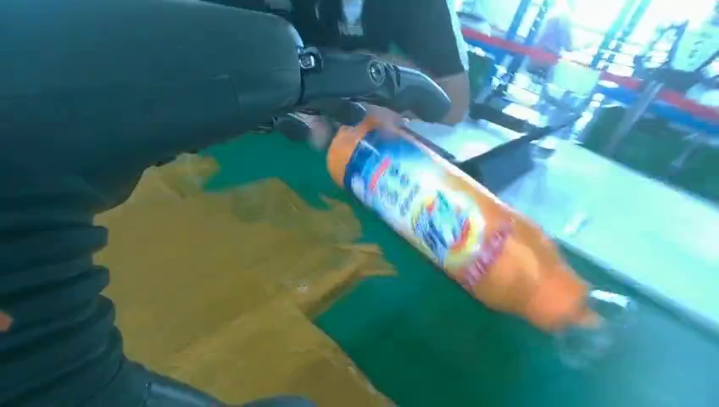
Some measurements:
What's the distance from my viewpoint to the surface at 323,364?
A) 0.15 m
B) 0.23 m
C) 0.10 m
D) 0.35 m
B
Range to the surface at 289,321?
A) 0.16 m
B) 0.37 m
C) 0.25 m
C
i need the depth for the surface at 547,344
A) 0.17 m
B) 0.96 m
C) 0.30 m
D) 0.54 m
C
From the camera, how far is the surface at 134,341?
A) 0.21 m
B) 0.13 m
A
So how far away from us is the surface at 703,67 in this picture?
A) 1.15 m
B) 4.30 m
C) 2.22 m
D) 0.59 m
C
